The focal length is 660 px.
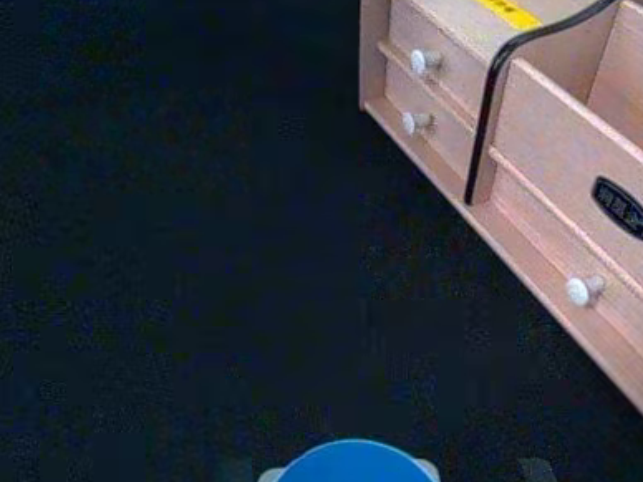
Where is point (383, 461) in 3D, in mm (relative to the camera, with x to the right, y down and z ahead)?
(18, 63, 183)

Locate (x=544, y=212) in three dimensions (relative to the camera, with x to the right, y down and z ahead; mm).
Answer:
(101, -13, 292)

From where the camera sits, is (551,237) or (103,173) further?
(103,173)

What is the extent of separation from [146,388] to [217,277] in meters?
0.065

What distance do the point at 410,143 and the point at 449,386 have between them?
156 millimetres

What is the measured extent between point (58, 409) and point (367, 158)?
0.678 feet

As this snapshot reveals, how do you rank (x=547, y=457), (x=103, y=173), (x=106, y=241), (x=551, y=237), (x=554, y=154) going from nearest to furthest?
(x=547, y=457) < (x=554, y=154) < (x=551, y=237) < (x=106, y=241) < (x=103, y=173)

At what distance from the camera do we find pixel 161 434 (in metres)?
0.253

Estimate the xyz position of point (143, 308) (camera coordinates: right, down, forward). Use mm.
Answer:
(-80, 31, 297)

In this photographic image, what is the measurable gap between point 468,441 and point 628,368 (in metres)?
0.075

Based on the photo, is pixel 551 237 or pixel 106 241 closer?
pixel 551 237

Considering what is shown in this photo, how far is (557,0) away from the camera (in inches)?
13.03

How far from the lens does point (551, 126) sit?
0.267 meters

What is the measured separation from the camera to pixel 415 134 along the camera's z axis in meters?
0.374

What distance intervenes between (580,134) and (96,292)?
0.221m

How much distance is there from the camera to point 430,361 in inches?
10.84

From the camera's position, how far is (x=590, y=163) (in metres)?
0.251

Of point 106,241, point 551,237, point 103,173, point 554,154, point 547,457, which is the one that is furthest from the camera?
point 103,173

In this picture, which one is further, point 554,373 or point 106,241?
point 106,241

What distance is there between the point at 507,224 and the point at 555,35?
3.59 inches

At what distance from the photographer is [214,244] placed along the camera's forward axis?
1.069ft

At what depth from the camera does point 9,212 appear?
34.1cm

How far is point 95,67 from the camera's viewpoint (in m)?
0.440
